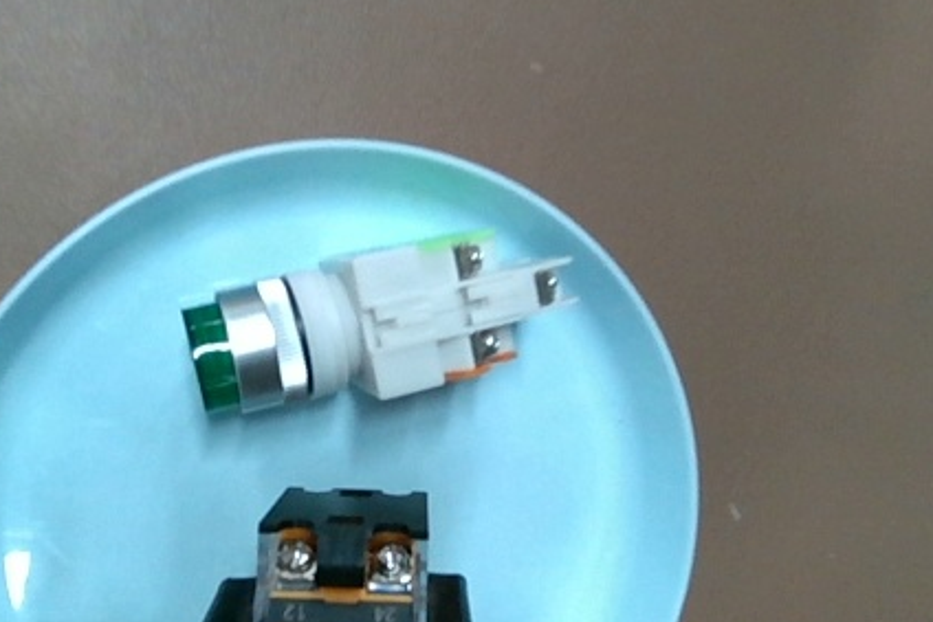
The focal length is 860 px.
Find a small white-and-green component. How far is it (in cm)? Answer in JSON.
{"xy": [412, 317], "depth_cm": 17.5}
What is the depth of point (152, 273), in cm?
18.7
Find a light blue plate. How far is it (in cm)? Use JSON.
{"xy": [84, 508], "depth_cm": 18.9}
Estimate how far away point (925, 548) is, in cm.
26.7
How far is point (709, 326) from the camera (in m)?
0.24
